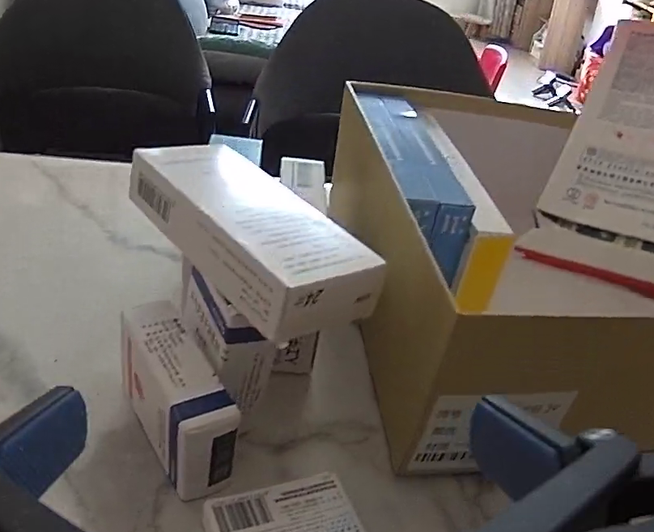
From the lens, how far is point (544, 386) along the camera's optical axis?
0.277m

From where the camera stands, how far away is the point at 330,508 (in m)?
0.254

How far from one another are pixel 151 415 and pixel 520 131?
39.4 centimetres

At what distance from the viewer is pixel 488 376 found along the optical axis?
0.264m

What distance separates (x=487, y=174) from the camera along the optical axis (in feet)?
1.733

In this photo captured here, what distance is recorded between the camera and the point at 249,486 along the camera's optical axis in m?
0.281

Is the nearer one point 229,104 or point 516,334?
point 516,334

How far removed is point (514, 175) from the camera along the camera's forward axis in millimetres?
531

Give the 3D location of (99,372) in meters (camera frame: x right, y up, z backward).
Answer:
(-0.128, -0.061, -0.322)

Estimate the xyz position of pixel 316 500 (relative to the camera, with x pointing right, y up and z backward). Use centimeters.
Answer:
(-0.3, -10.5, -25.6)

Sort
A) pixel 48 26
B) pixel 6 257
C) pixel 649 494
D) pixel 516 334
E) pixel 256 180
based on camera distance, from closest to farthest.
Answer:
pixel 649 494 → pixel 516 334 → pixel 256 180 → pixel 6 257 → pixel 48 26

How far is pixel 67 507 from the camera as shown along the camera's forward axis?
24.8 cm

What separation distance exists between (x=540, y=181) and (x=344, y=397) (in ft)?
1.025

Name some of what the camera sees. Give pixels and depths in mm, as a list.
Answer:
- open cardboard carton (557,353): 263 mm
- carton stand blue boxes (425,167): 362 mm
- small flat box (287,516): 247 mm

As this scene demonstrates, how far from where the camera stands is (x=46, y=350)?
0.325 meters

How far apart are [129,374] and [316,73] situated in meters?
0.854

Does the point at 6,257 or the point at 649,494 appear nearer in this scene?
the point at 649,494

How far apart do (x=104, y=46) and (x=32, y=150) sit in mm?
292
